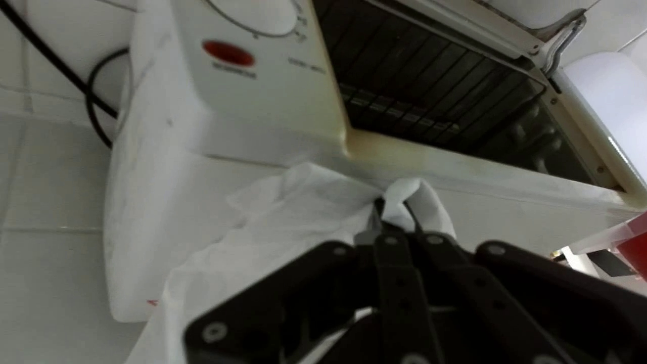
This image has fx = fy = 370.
Estimate the camera's range to pixel x=441, y=56. [m] -> 0.311 metres
Of pixel x=225, y=33 and pixel x=91, y=125, which lies nearer to the camera? -> Pixel x=225, y=33
Which sits closer to the camera, pixel x=288, y=176 or pixel x=437, y=170, in this frame? -> Pixel x=288, y=176
Is it pixel x=401, y=67 or pixel x=156, y=282 that's farther from the camera? -> Pixel x=401, y=67
